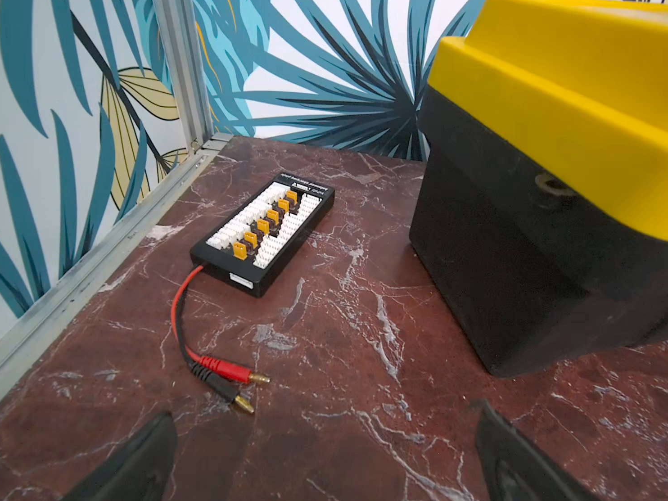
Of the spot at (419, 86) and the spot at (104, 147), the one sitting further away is the spot at (419, 86).
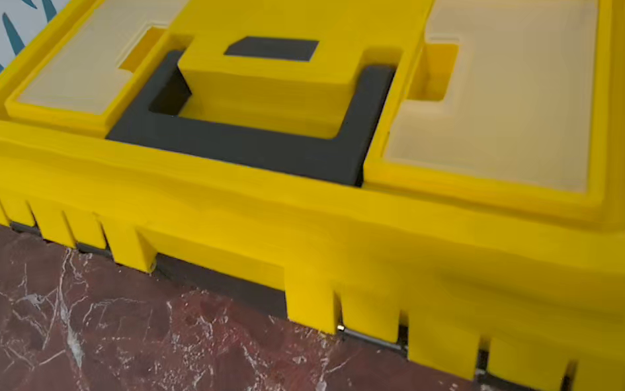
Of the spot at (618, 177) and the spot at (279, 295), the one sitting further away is the spot at (279, 295).
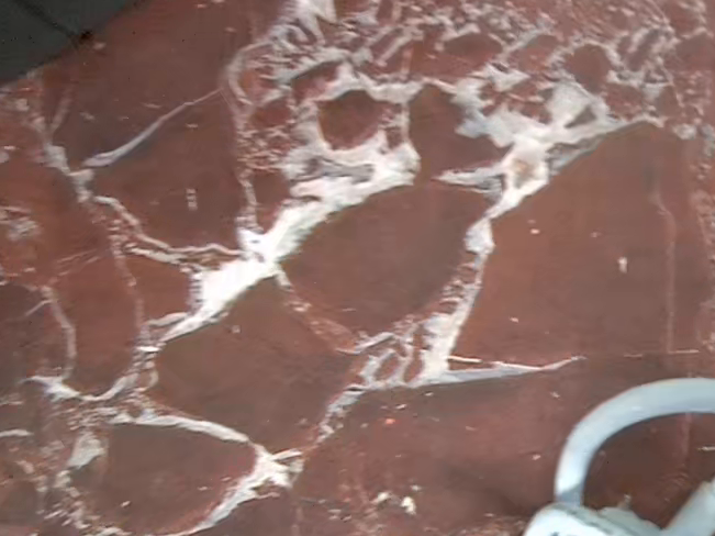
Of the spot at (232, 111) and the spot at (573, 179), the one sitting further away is the spot at (232, 111).
